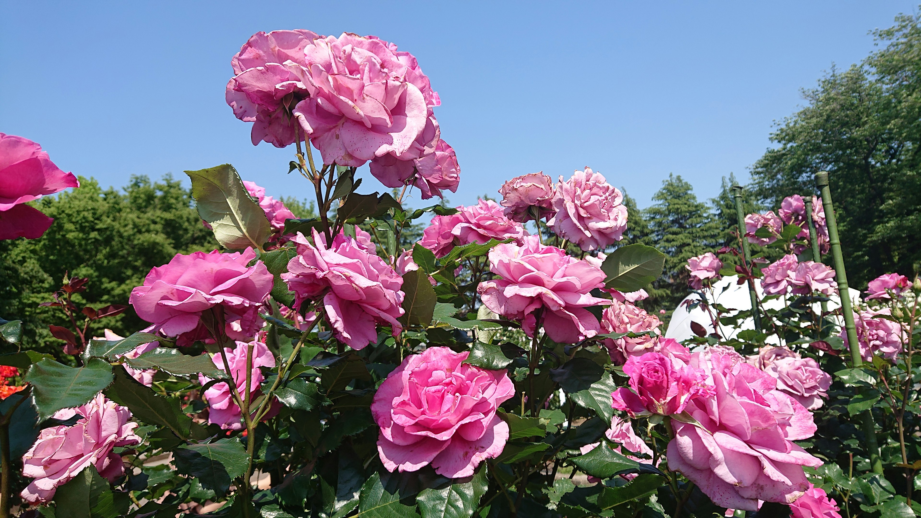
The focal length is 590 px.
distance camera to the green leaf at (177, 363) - 44.1 cm
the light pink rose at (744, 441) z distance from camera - 45.5 cm
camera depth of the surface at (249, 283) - 46.1 cm
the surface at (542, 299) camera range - 49.7 cm
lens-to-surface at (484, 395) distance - 48.2 cm
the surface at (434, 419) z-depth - 46.7 cm
